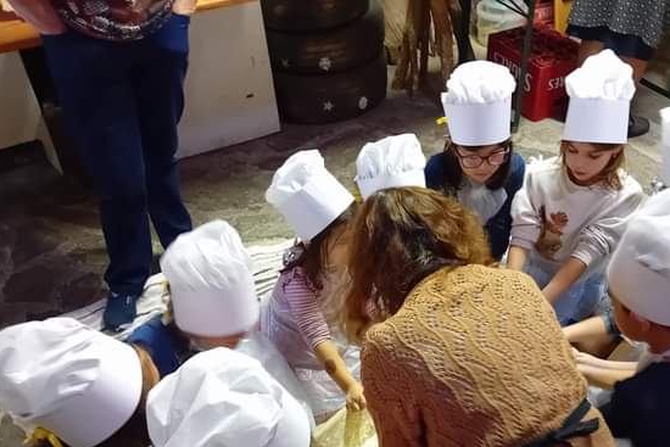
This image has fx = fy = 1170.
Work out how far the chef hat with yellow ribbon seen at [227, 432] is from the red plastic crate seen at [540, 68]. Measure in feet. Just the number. 7.4
